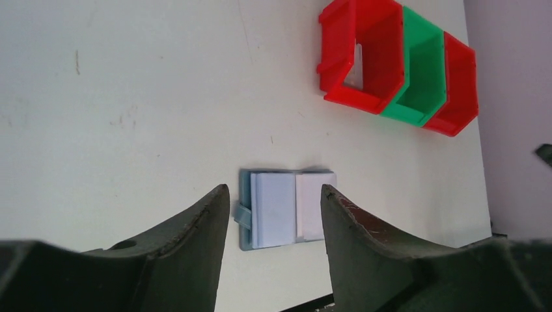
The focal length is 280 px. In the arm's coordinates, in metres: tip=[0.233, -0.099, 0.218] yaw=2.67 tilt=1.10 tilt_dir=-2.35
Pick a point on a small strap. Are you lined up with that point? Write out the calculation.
Small strap: at (242, 217)
Where the gripper would land, going straight down: (185, 194)
Gap right in the picture ≈ 0.071 m
Gap up in the picture ≈ -0.029 m
Picture right, in the arm's axes = (cos(yaw), sin(yaw)) = (cos(2.67), sin(2.67)) = (-0.891, 0.454)
Picture up, in the arm's axes = (-sin(yaw), cos(yaw)) = (-0.454, -0.891)
Move = gap right · picture right + gap up · picture up = 0.071 · (-0.891, 0.454) + (-0.029) · (-0.454, -0.891) = (-0.050, 0.058) m
Target = tip + move = (0.233, -0.099) + (-0.050, 0.058) = (0.183, -0.041) m
Length of the move = √((-0.050)² + 0.058²) = 0.077 m
Lined up (within 0.02 m)? 0.077 ≥ 0.02, so no
